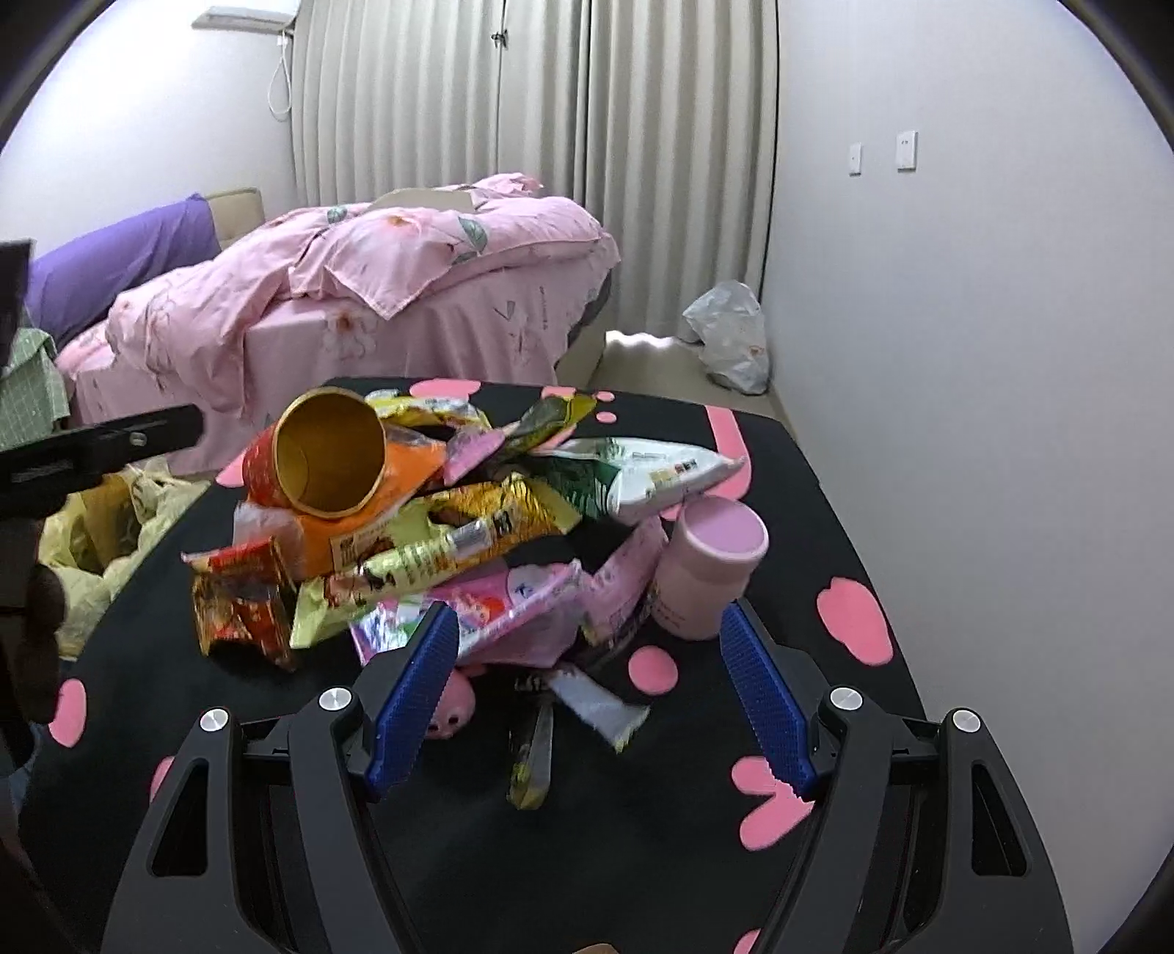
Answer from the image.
**Estimate how far the white-and-green bag at (x=646, y=478) lies from the small silver wrapper at (x=599, y=705) in the physical scene. Answer in mm.**
107

**The pink bottle — how long is it in mm?**
81

**Camera-to-red foil wrapper at (x=239, y=602) range in mm?**
181

**Estimate how far from the lens the pink bottle is. Answer in mm.**
213

